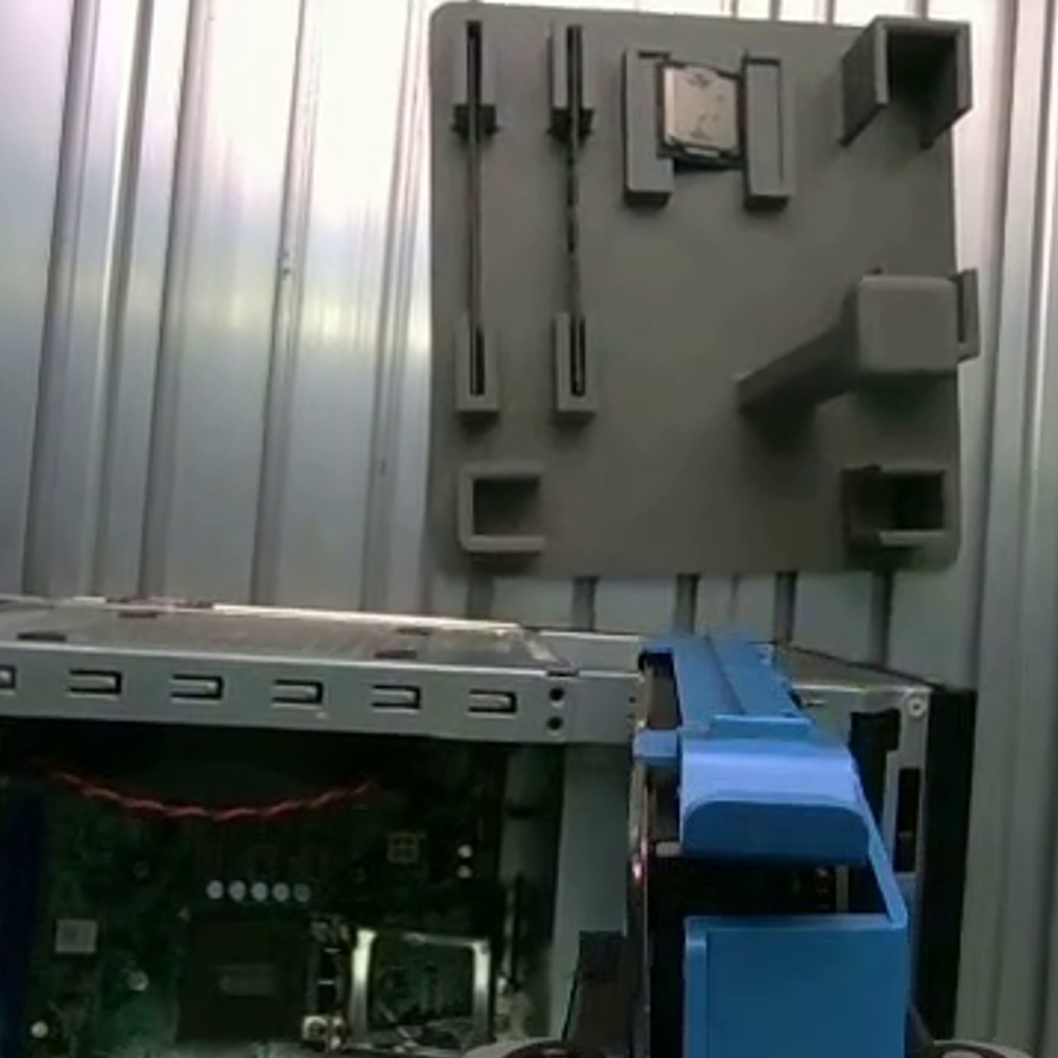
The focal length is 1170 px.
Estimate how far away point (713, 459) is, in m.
0.453
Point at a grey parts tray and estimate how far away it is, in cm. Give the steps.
Position in the image: (704, 308)
Opposite edges: (702, 572), (705, 20)
Size in pixels = sqrt((705 - 702)^2 + (572 - 20)^2) = 552 px
Actual size: about 21.6 cm
Depth = focal length * actual size / size in pixels = 1170 * 21.6 / 552 = 45.8 cm
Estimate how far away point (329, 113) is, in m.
0.441
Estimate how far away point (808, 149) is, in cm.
46.2
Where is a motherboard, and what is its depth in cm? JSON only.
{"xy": [54, 938], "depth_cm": 40.1}
